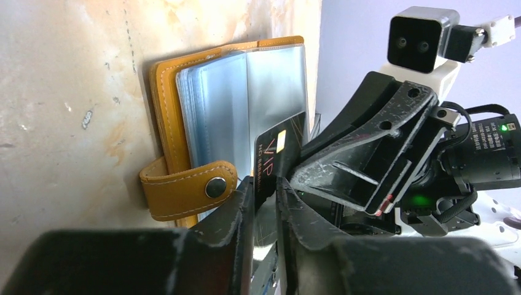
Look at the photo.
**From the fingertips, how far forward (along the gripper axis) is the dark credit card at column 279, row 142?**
Approximately 0.8 centimetres.

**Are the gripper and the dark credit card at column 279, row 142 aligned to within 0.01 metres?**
No.

